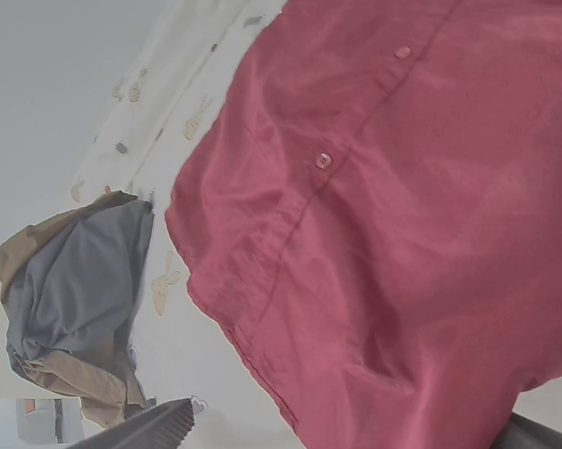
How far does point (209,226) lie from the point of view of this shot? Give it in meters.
It's 0.312 m away.

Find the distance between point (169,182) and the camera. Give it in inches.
Point (169,182) sits about 18.5 in away.

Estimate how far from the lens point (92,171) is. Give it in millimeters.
Looks like 776 mm.

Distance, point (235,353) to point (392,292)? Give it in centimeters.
That's roughly 16.0 cm.

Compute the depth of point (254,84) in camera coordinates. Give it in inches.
It's roughly 12.5 in from the lens.

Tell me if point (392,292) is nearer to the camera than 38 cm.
Yes

